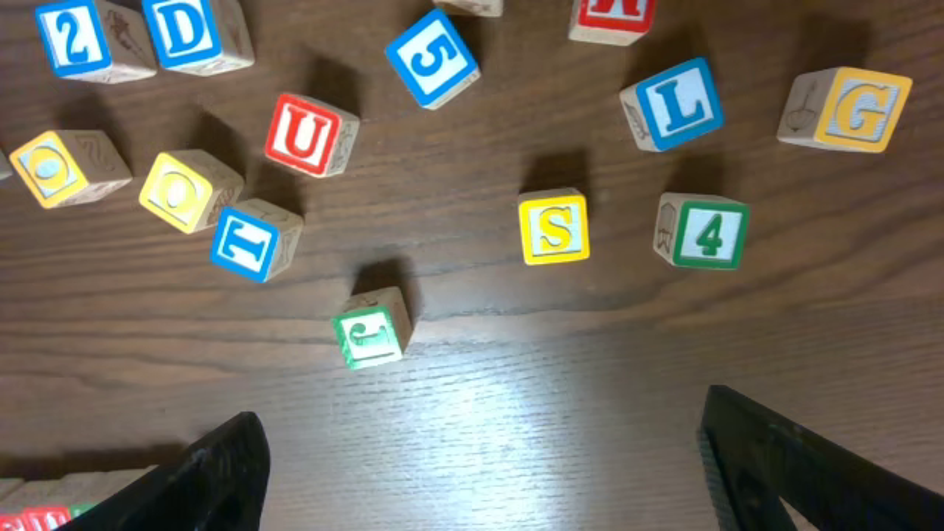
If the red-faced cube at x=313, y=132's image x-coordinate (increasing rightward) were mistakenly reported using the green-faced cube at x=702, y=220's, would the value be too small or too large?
too large
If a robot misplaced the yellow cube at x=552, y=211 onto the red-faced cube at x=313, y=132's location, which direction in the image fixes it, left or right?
right
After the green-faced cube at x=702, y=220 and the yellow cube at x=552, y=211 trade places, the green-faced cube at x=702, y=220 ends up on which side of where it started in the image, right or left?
left
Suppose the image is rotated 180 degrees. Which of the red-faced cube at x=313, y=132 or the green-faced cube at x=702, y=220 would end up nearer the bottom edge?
the red-faced cube
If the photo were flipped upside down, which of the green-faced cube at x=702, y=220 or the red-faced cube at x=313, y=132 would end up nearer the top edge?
the green-faced cube
